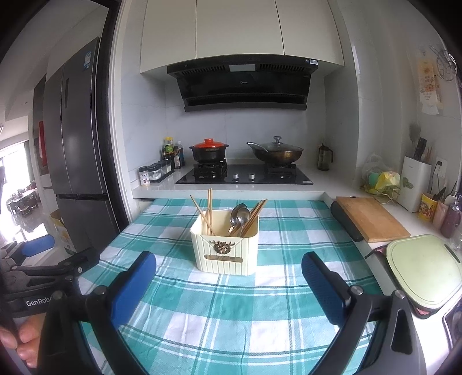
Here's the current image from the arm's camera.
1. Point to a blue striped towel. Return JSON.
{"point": null}
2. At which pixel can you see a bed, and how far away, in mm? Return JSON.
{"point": null, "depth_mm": null}
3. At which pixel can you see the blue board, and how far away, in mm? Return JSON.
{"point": null, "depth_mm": null}
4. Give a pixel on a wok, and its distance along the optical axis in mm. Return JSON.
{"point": [277, 153], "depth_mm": 916}
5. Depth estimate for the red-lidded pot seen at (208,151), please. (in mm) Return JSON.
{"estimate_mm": 1028}
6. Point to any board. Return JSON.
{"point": [371, 218]}
